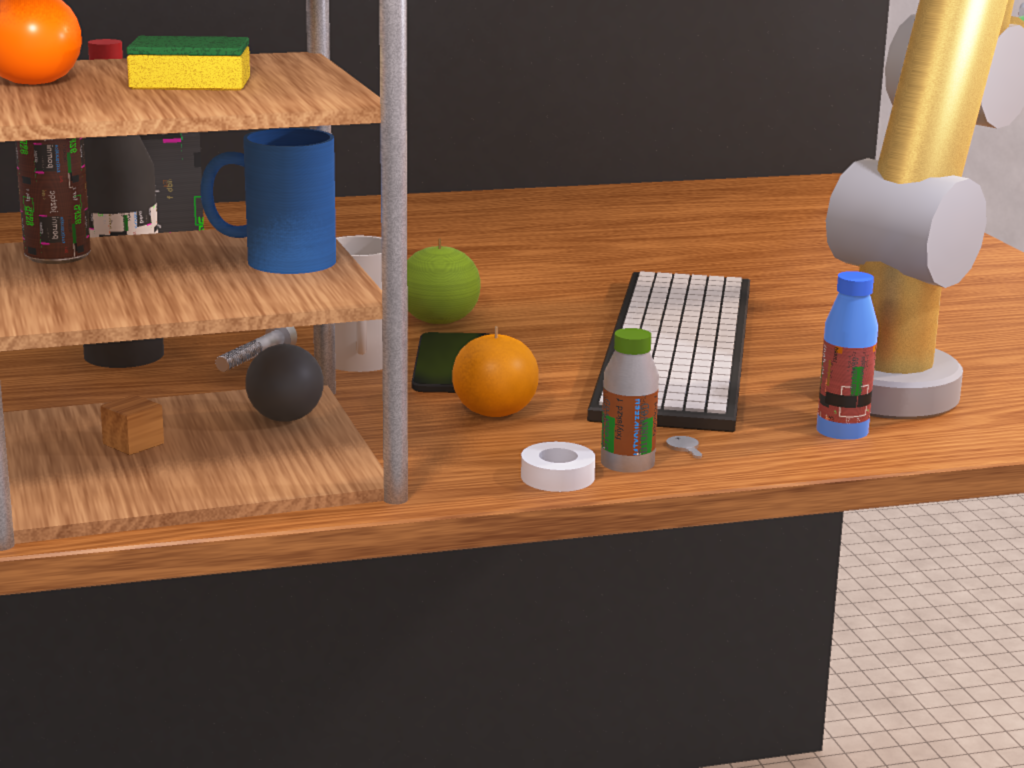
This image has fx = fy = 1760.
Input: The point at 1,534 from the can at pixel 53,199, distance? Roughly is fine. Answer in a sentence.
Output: The actual distance between the point at 1,534 and the can at pixel 53,199 is close to 1 ft.
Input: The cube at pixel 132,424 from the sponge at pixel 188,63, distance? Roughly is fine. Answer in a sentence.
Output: The actual distance between the cube at pixel 132,424 and the sponge at pixel 188,63 is close to 1 ft.
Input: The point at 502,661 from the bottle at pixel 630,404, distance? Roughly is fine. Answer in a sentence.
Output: The actual distance between the point at 502,661 and the bottle at pixel 630,404 is close to 4 ft.
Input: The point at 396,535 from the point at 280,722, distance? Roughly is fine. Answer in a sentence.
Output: The actual distance between the point at 396,535 and the point at 280,722 is close to 4 ft.
